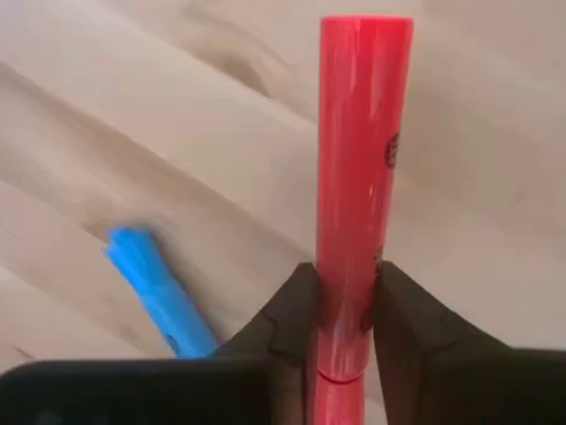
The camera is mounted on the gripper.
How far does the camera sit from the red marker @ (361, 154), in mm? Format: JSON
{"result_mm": 77}

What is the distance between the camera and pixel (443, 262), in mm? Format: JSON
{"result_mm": 138}

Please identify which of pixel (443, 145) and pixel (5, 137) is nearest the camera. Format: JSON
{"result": "pixel (443, 145)"}

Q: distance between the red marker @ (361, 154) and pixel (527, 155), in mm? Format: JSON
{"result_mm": 78}

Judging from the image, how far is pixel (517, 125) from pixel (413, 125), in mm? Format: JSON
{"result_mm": 33}

